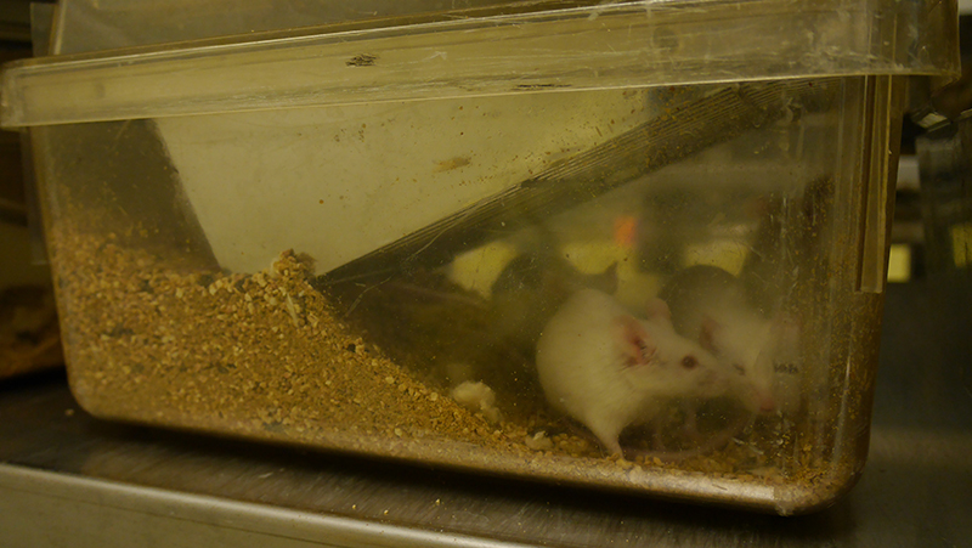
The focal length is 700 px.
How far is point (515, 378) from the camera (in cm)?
27.7
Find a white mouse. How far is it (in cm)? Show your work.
Location: (620, 365)
Endpoints: (537, 352), (727, 382)
Apparent size = √((727 - 537)² + (382 - 352)²) = 192 px
Physical size ≈ 7.2 cm
Depth = focal length · physical size / apparent size = 700 · 7.2 / 192 = 26.2 cm
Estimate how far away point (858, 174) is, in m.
0.232
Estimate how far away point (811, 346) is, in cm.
24.5
